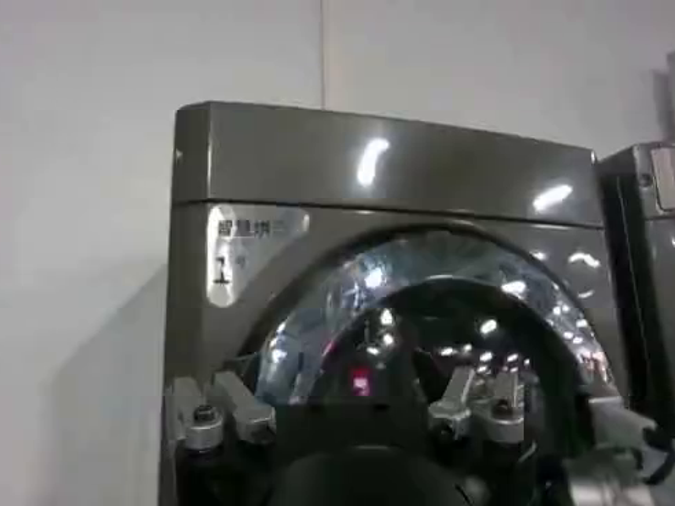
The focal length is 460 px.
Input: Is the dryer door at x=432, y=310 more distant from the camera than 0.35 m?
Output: Yes.
